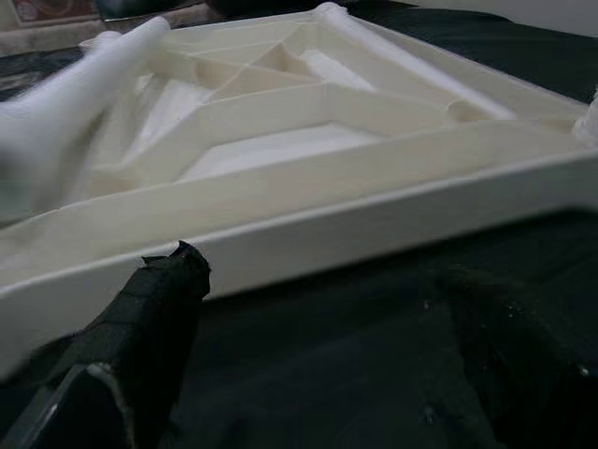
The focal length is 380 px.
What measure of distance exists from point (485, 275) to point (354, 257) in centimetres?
8.9

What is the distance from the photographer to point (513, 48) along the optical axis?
456 mm

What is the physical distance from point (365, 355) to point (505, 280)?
0.079 meters

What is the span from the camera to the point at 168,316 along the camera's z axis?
76 millimetres

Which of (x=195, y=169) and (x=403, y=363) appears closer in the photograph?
(x=403, y=363)

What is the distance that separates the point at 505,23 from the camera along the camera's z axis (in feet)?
1.836

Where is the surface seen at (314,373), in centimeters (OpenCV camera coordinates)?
(0.4, 5.6, 14.2)

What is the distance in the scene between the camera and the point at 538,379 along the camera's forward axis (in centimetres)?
6.5

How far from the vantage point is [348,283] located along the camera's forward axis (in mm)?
172

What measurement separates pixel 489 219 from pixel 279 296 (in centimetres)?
10.5

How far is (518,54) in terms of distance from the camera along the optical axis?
433 mm

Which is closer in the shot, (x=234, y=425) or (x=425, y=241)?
(x=234, y=425)

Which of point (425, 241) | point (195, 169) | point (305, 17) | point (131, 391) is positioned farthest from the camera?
point (305, 17)

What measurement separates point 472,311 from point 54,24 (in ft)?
3.633

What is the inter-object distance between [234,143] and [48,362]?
0.175 m

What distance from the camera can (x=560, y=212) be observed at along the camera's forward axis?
0.636ft

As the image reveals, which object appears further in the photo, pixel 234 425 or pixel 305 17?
pixel 305 17

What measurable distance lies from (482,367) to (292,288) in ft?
0.326

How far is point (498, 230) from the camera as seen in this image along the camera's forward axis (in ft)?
0.617

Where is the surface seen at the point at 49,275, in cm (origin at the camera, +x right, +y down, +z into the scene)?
(-8.8, 1.8, 13.2)

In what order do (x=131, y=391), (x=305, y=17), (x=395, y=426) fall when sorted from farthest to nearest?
(x=305, y=17), (x=395, y=426), (x=131, y=391)

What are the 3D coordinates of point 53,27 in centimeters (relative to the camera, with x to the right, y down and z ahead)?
(-56.7, -44.7, 86.8)

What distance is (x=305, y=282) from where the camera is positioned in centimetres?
17.3
